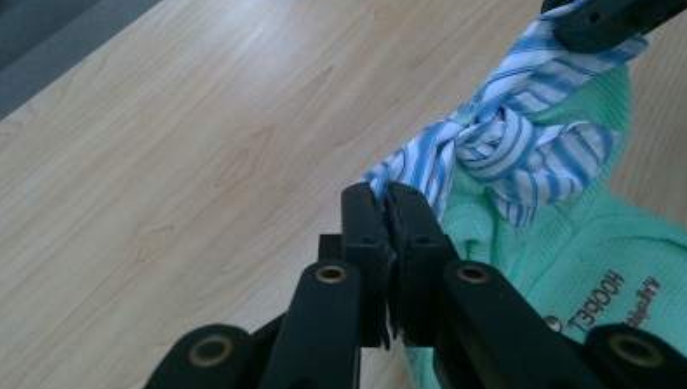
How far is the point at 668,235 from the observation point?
0.214 meters

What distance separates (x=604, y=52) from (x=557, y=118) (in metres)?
0.022

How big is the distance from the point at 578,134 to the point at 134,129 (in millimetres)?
289

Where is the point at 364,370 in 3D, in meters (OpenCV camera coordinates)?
(0.011, 0.097, 0.207)

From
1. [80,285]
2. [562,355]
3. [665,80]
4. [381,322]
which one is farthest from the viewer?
[665,80]

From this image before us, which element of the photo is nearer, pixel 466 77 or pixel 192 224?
pixel 192 224

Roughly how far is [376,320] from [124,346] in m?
0.206

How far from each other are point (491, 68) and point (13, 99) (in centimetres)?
126.9

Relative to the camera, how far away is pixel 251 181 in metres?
0.261

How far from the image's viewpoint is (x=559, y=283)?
205 millimetres

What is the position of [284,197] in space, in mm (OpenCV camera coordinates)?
(-40, 2, 254)

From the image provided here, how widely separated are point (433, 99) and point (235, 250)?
0.178 meters

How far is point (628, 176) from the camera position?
24.5cm

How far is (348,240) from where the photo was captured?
7.9cm

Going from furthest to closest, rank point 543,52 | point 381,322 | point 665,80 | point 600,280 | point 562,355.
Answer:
point 665,80 > point 600,280 > point 543,52 > point 381,322 > point 562,355

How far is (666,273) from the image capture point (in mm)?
210

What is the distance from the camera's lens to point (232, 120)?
0.931ft

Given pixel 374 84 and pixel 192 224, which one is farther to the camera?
pixel 374 84

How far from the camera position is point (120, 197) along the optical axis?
0.261 metres

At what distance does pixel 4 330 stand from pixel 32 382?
0.132 ft

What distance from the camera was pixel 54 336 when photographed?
22.4cm

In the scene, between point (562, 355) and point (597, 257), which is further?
point (597, 257)

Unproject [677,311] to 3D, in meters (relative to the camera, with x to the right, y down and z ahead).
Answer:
(0.179, 0.063, 0.203)
